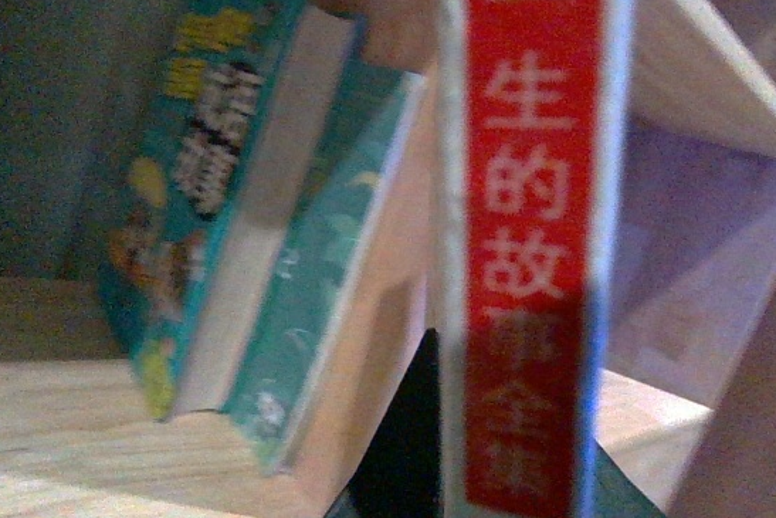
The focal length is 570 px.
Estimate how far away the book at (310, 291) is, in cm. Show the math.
Real size ≈ 21.6 cm
Opposite edges: (255, 449), (390, 69)
Size in pixels = √((390 − 255)² + (449 − 69)²) = 403 px
Distance = focal length × real size / size in pixels = 570 × 21.6 / 403 = 30.6 cm
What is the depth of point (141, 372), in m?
0.335
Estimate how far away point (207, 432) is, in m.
0.314
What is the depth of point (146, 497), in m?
0.256
